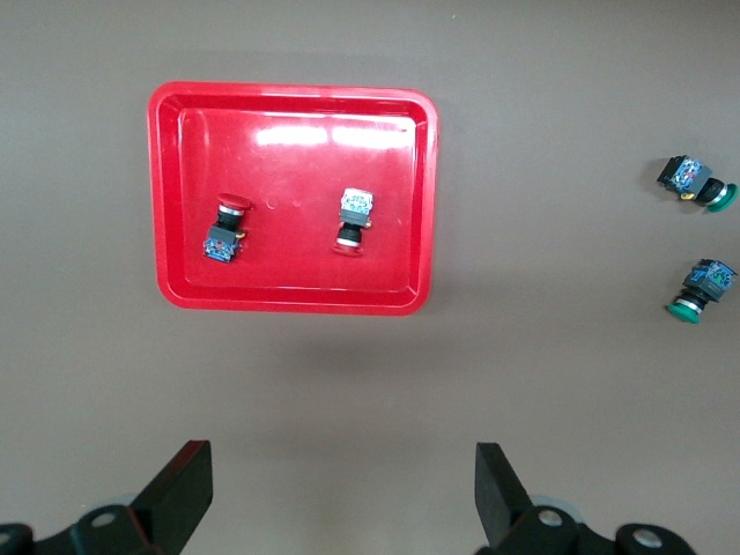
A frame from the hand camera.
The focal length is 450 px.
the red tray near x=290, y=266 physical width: 32.9 cm.
